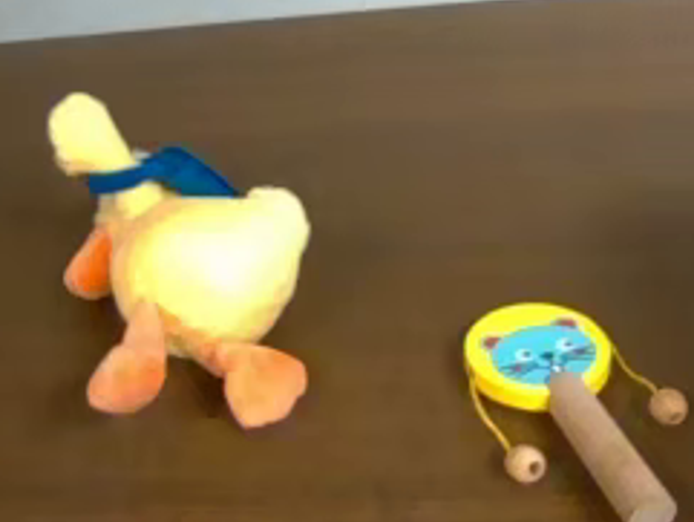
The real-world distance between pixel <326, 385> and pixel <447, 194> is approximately 0.13 metres.
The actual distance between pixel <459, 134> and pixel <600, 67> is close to 0.10 metres.
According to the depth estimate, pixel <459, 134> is 0.48 metres from the camera.
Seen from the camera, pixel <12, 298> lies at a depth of 0.41 metres.
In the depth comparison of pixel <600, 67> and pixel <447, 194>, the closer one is pixel <447, 194>.
